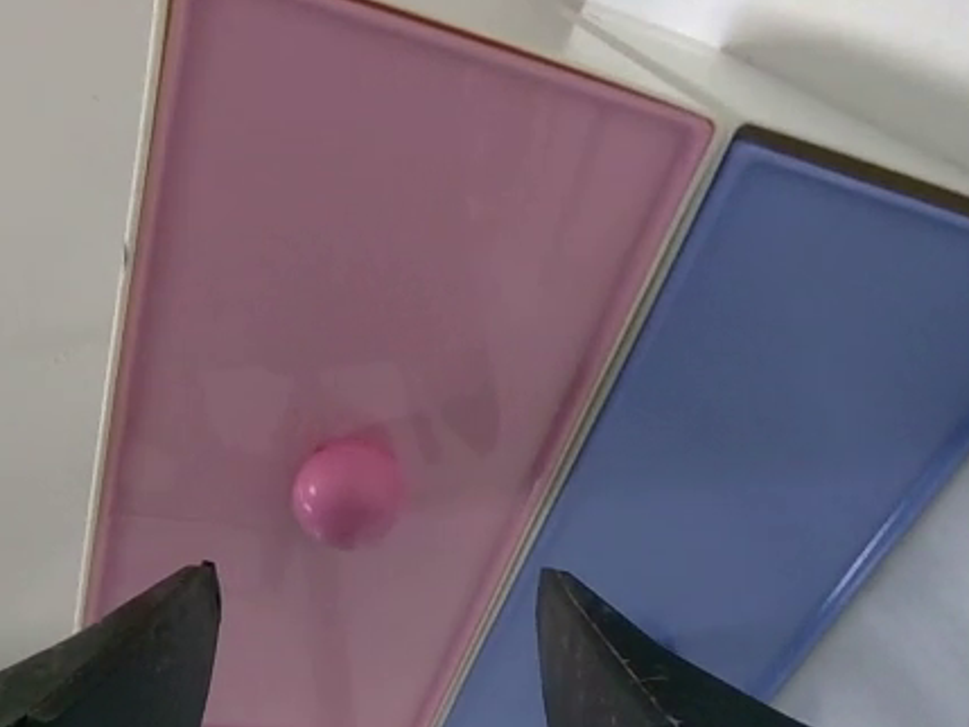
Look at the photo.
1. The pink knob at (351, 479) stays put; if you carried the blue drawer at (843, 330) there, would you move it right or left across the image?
Left
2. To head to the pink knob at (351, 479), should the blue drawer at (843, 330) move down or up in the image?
Down
